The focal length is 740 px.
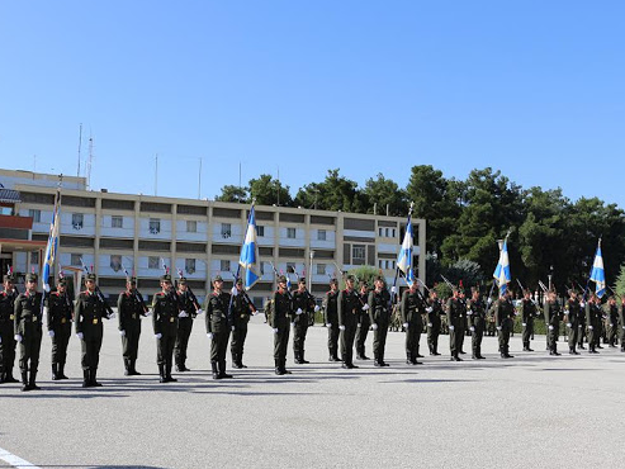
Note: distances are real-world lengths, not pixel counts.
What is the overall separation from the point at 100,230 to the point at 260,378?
5925 cm

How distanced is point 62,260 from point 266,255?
19.8m

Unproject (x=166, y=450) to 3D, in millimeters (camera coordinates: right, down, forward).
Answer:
(-1381, 2047, 7035)

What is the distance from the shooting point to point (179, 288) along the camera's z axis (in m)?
15.3

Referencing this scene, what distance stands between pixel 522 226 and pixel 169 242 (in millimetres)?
37263

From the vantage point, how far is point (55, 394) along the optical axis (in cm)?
1091

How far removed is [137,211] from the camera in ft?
234

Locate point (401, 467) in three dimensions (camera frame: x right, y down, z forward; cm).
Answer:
(77, 202, 644)

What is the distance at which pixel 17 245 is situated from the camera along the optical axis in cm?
5765

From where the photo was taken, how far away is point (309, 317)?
66.7ft

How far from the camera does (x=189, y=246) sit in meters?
73.6

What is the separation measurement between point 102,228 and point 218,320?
2318 inches

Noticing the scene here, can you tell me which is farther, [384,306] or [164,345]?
[384,306]

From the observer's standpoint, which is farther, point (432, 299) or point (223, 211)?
point (223, 211)

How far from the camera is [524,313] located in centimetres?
2336

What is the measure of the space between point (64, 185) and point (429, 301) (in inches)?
2651

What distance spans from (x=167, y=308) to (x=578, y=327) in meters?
14.4

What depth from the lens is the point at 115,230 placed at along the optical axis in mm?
70245

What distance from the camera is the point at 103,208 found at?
69.9 meters

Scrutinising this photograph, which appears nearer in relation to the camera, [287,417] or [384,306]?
[287,417]

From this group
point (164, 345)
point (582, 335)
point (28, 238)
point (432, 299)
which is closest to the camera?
point (164, 345)

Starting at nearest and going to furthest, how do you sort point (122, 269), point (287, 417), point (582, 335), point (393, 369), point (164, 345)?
point (287, 417)
point (164, 345)
point (393, 369)
point (582, 335)
point (122, 269)

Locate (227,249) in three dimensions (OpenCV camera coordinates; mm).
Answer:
(-8558, 1475, 74948)
